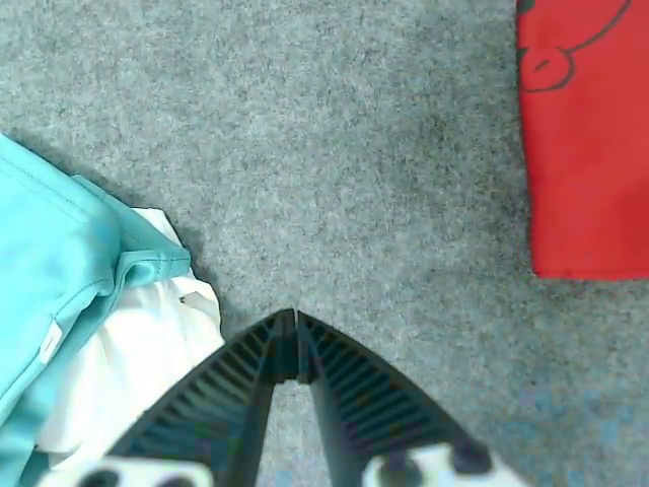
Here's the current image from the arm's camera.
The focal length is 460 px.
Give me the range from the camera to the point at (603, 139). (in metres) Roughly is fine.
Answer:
0.23m
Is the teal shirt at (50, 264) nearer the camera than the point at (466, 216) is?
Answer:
Yep
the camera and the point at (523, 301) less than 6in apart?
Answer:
Nope
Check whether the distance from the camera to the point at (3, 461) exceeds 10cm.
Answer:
Yep
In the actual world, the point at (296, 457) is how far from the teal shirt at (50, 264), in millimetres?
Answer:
163mm
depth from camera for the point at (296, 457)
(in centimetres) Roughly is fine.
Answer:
26cm
